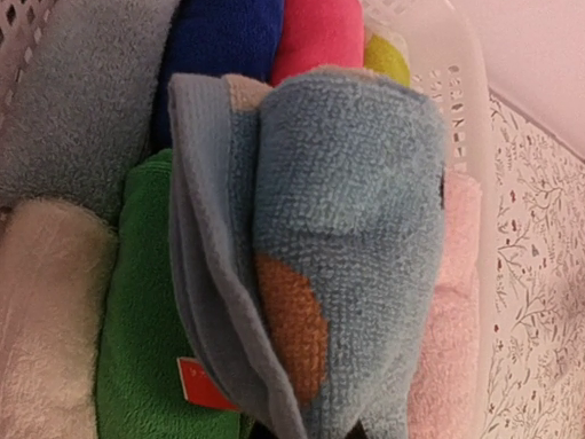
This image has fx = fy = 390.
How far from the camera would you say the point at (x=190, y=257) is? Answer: around 0.079 meters
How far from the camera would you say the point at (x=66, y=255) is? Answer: around 0.124 meters
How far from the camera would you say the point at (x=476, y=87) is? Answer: around 0.220 meters
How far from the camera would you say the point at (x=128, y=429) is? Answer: around 0.116 meters
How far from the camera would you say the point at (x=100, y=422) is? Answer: around 0.119 meters
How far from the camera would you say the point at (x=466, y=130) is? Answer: around 0.218 meters
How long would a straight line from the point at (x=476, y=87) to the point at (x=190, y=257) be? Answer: around 0.218 meters
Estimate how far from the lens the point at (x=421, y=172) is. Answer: around 0.080 meters
